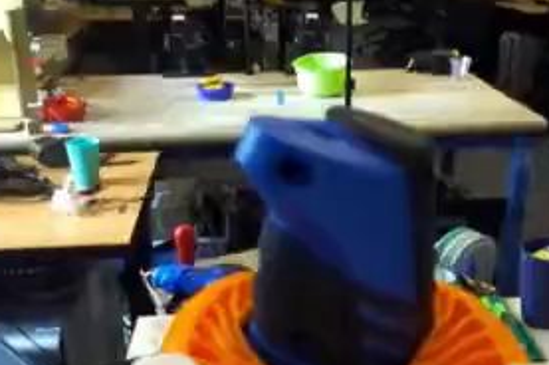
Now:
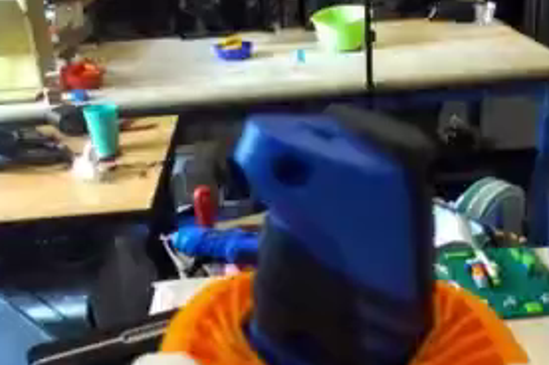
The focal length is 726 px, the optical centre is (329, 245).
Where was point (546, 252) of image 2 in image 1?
[516, 303]
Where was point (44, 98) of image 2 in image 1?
[24, 128]
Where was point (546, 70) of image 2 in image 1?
[517, 124]
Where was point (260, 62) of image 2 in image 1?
[241, 103]
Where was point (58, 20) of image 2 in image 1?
[42, 52]
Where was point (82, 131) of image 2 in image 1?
[62, 164]
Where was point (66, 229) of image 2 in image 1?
[43, 260]
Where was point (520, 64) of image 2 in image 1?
[492, 117]
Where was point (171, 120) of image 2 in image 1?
[152, 156]
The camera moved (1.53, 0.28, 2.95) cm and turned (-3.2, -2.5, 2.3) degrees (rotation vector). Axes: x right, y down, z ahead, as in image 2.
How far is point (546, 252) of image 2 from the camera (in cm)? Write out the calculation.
In image 1: (516, 303)
Lens distortion: small
Without the rotation = (516, 303) rotated by (3.2, 2.5, -2.3) degrees = (551, 255)
Shift in x = 551 - 546 = 5 px, too small to triangulate
Depth ≈ 95.6 cm
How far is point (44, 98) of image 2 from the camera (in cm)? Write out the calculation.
In image 1: (24, 128)
Lens distortion: small
Without the rotation = (24, 128) rotated by (3.2, 2.5, -2.3) degrees = (53, 100)
Shift in x = 53 - 44 = 9 px, too small to triangulate
Depth ≈ 220.5 cm
